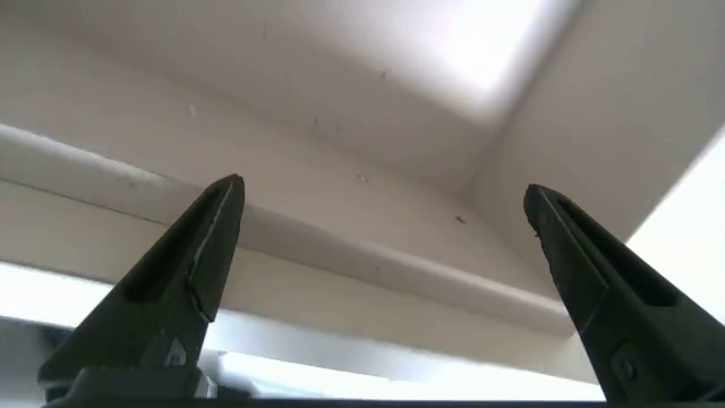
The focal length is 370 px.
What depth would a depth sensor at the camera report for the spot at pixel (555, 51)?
Approximately 24.7 cm.

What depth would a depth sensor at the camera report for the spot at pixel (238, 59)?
Approximately 23.3 cm.

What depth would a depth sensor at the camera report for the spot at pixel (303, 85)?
Approximately 24.9 cm.

